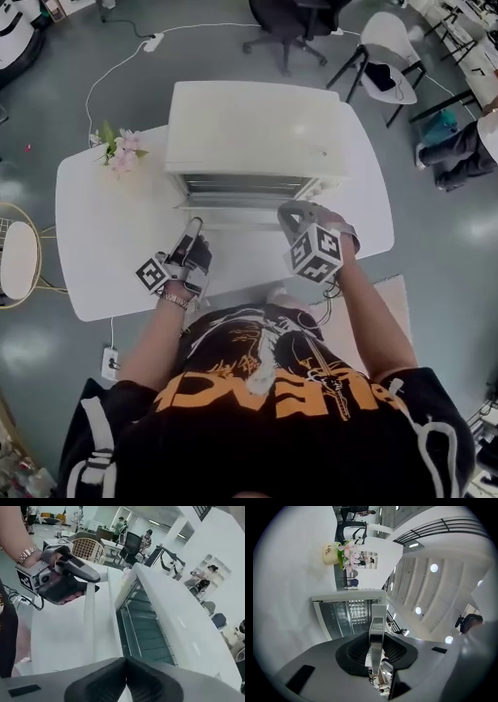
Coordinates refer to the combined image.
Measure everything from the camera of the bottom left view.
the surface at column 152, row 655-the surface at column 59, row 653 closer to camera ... The surface at column 59, row 653
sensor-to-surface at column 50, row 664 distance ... 208 mm
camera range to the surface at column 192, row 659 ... 109 mm
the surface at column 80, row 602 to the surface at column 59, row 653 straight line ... 228 mm
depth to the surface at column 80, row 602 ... 412 mm
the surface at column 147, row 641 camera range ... 341 mm
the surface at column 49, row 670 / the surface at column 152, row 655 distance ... 321 mm
